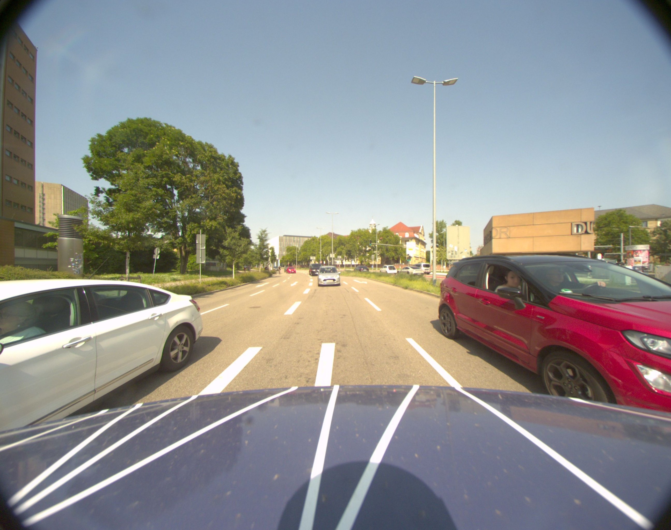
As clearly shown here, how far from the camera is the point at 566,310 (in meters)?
2.43

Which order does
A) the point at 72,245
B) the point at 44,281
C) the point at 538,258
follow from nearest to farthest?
the point at 44,281 → the point at 72,245 → the point at 538,258

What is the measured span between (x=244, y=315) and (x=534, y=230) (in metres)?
33.5

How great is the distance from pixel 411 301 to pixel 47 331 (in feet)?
33.1

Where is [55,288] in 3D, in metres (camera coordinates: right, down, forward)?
(-13.98, 1.01, 11.69)

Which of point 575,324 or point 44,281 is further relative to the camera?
point 44,281

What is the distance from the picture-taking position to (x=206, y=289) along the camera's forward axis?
14.8 m

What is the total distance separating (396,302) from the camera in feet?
33.1

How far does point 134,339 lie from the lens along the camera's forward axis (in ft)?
9.36

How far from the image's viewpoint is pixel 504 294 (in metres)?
3.66

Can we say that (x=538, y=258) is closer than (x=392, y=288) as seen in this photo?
No

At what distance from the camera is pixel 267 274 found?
110ft

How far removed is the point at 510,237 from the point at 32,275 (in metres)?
40.2

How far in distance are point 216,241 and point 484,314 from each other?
3457 centimetres

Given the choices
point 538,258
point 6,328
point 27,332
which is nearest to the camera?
point 6,328

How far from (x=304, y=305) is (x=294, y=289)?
6969 mm

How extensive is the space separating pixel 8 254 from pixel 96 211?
17.3 metres

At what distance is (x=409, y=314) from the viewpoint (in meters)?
7.64

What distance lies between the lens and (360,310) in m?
8.48

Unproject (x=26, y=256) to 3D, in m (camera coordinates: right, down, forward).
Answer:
(-25.41, -0.94, 19.27)

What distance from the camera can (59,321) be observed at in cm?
224

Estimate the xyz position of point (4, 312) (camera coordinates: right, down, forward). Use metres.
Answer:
(-2.80, 0.38, 1.99)

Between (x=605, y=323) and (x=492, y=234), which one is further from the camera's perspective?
(x=492, y=234)
